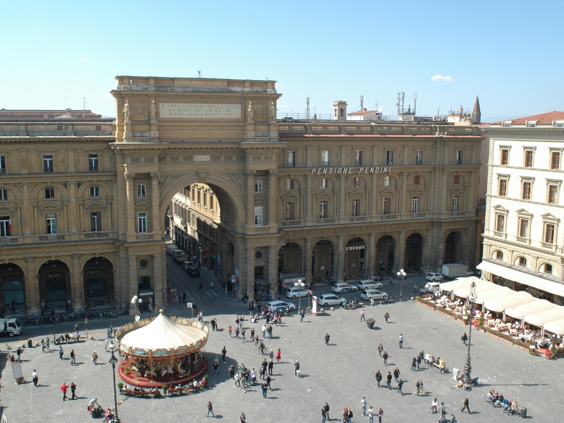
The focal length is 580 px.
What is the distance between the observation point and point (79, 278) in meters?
53.6

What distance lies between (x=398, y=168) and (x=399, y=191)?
2804 mm

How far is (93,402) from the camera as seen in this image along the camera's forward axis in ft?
116

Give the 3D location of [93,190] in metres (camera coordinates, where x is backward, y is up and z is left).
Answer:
(-53.56, 1.96, 17.54)

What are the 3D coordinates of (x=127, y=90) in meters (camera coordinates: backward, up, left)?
(-51.36, 10.84, 13.79)

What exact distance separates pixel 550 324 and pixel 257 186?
29.1m

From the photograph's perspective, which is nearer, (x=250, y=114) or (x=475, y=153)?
(x=250, y=114)

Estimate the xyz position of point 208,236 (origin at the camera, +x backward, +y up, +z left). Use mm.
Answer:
(-69892, -3006, 8947)

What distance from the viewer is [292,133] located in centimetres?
6121

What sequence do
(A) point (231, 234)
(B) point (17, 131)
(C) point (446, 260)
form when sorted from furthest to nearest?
(C) point (446, 260)
(A) point (231, 234)
(B) point (17, 131)

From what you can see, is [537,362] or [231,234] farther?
[231,234]

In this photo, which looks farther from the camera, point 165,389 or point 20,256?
point 20,256

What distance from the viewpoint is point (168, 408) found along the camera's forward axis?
120 feet

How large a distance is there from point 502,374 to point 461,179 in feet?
102

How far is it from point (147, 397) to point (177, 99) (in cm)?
2732

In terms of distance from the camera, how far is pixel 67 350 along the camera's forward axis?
45.2 meters

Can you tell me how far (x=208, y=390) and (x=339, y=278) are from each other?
28.2 m

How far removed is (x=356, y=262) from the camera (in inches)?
2699

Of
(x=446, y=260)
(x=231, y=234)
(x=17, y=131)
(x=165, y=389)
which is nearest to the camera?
(x=165, y=389)

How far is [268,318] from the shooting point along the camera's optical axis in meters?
52.3

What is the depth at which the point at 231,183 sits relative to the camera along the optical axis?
5697 centimetres

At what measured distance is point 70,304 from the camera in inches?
2165

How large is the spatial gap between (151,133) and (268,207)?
13.9m
